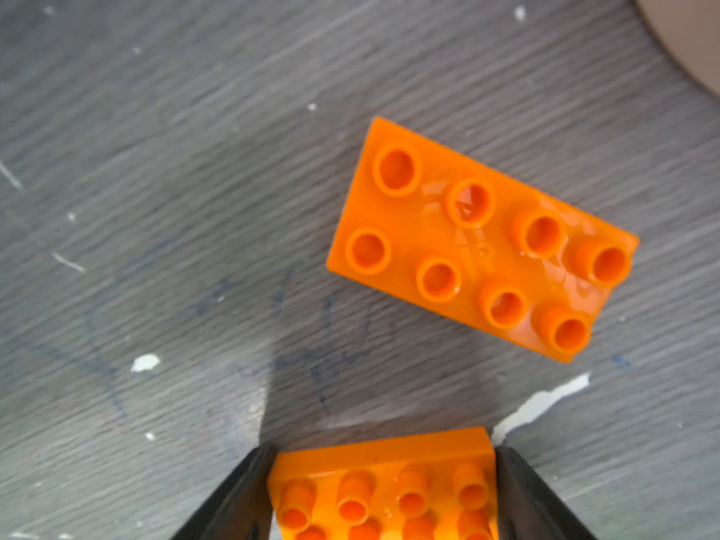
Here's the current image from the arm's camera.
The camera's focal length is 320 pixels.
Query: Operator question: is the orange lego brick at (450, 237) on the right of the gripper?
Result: yep
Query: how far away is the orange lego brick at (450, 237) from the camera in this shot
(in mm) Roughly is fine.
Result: 66
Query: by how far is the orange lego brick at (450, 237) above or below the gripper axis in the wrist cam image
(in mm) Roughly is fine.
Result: 66 up
